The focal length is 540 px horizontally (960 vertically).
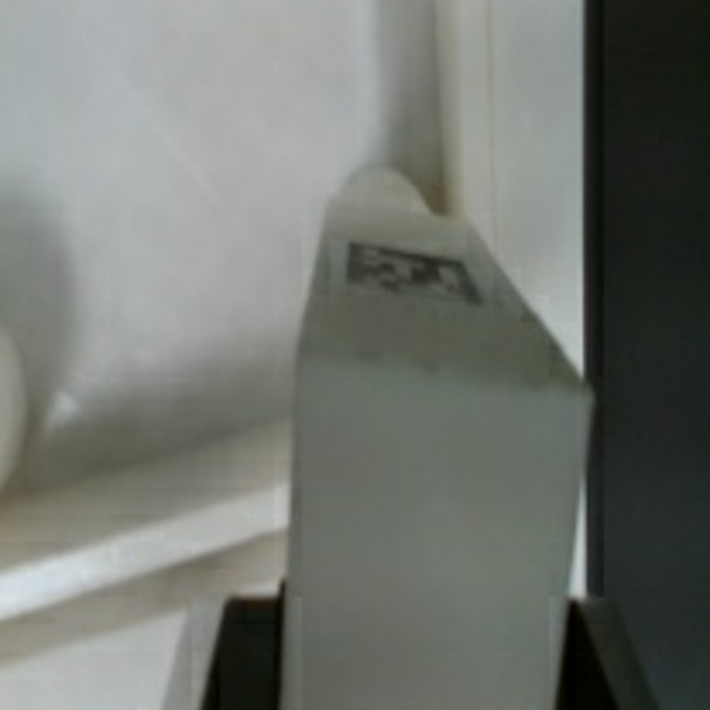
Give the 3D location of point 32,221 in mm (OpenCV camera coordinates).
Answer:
(-84, -20, 143)

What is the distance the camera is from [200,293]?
0.487 feet

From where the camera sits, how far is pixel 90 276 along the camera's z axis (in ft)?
0.479

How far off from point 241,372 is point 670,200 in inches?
4.92

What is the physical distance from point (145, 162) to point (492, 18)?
8.9cm

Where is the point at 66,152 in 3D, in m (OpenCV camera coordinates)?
(-0.074, -0.029, 0.141)

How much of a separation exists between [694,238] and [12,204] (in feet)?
0.616

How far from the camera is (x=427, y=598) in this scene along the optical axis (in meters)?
0.061

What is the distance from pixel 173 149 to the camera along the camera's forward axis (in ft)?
0.466

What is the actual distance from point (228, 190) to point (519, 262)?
0.248 ft

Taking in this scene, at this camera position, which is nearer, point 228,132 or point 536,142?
point 536,142

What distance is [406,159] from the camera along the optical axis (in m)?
0.146

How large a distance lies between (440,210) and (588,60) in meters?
0.046

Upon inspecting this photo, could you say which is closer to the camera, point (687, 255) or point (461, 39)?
point (461, 39)

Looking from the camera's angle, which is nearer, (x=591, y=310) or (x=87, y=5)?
(x=87, y=5)

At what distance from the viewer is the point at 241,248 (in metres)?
0.147

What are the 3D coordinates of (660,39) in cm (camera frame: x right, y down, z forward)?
(8.3, -4.8, 14.6)

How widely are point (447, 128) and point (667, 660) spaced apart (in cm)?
12.9

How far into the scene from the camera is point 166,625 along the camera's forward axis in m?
0.133

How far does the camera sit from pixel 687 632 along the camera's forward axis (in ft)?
0.587

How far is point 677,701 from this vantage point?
183mm
